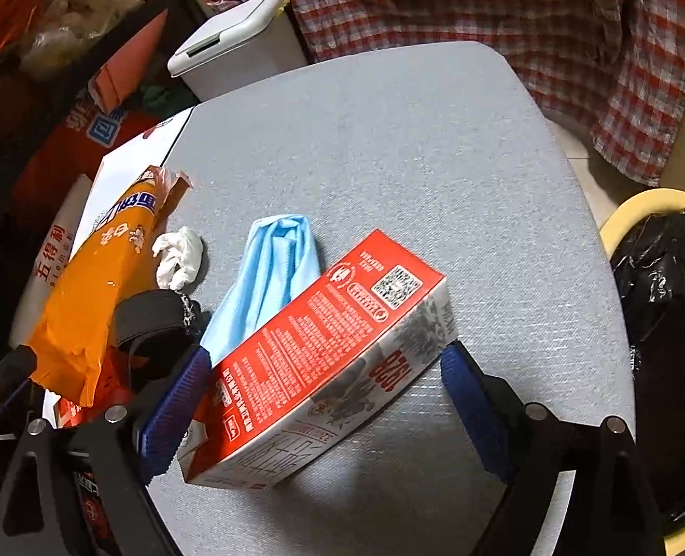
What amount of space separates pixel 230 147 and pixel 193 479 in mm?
253

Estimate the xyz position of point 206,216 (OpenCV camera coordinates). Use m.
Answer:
(-0.102, -0.046, 0.222)

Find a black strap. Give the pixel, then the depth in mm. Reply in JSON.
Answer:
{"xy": [150, 314], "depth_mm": 147}

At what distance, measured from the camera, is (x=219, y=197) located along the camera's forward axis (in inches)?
8.92

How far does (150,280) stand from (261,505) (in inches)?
6.04

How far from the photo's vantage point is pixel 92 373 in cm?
13.3

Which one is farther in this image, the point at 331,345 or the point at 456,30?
the point at 456,30

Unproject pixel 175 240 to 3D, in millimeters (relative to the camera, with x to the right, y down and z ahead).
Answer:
(-106, -23, 182)

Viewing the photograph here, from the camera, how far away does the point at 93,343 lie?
0.139 m

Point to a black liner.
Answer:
(678,339)

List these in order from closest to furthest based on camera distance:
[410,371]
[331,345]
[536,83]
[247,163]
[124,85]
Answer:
[331,345] < [410,371] < [247,163] < [124,85] < [536,83]

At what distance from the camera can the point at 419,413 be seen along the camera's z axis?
0.130m

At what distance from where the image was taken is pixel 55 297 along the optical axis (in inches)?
6.71

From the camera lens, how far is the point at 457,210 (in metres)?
0.165

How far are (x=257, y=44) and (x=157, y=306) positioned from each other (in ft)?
1.445

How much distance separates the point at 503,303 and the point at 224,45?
0.493m

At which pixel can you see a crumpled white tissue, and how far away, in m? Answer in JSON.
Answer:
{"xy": [178, 256], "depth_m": 0.185}

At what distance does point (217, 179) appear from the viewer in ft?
0.781

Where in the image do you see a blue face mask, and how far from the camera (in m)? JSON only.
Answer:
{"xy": [269, 278], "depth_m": 0.149}

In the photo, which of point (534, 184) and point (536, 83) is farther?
point (536, 83)

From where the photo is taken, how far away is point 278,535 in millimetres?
120
